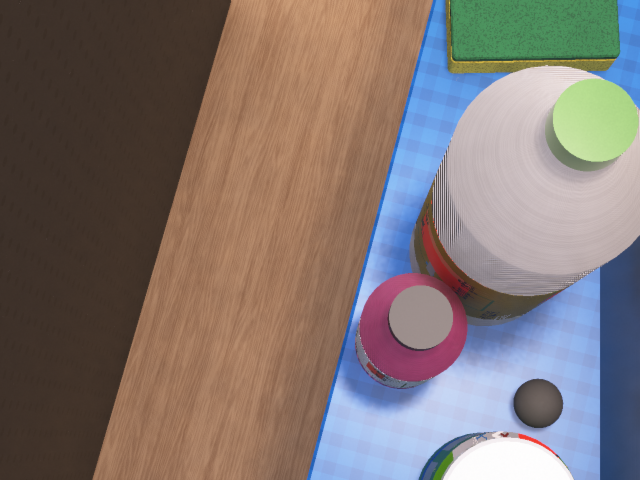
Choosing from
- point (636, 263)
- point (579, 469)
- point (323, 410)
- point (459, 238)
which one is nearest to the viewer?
point (459, 238)

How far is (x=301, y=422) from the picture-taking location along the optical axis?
1578 millimetres

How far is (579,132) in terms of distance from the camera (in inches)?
17.10

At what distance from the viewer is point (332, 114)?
64.65 inches

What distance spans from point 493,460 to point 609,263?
6.35 inches

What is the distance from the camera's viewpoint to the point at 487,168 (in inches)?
19.23

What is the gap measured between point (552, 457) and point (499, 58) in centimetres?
24.4

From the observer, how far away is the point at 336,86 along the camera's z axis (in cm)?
164.8

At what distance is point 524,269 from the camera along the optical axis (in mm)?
507

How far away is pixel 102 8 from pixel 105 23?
0.024 meters

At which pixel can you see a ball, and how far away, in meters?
(538, 403), 0.700 meters

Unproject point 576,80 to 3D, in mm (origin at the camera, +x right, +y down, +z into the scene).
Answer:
(102, -63, 492)

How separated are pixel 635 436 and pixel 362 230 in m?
0.987

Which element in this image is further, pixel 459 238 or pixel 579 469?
pixel 579 469

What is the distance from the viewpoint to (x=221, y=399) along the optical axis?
5.193 feet

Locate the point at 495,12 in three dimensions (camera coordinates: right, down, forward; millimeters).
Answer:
(104, -134, 734)

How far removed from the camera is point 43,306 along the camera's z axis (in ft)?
3.603

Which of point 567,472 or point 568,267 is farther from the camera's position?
point 567,472
